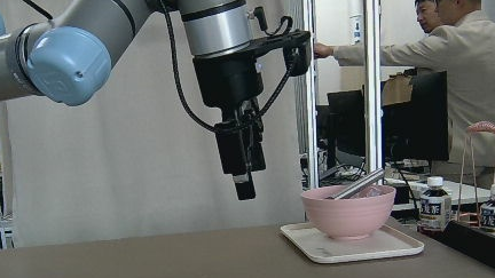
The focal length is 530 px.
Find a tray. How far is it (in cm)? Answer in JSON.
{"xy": [387, 243], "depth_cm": 106.0}
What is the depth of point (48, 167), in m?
1.896
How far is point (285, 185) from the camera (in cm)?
191.0
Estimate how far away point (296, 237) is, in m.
1.189
